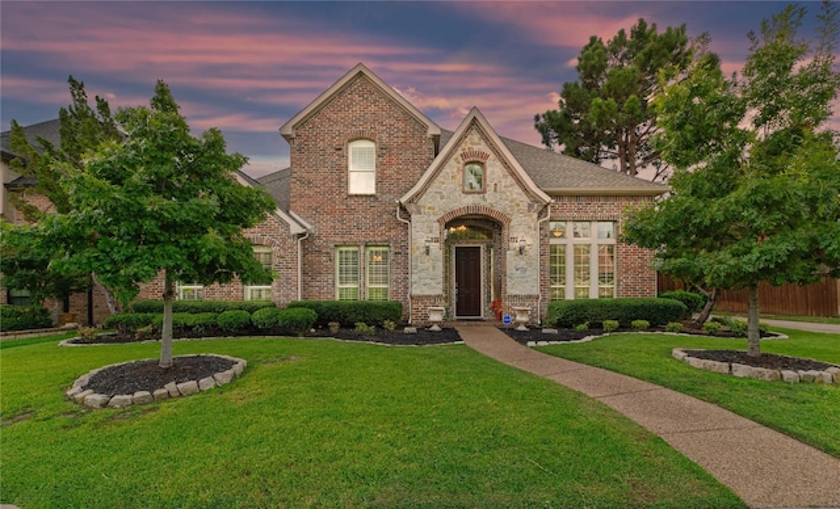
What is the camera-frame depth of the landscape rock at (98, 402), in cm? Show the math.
Opposite edges: (83, 399), (108, 402)
Real span across the view: about 34.2 cm
Span in pixels = sqrt((108 - 83)^2 + (402 - 399)^2) = 25 px
Focal length: about 370 px
Depth = focal length * real span / span in pixels = 370 * 34.2 / 25 = 506.2 cm
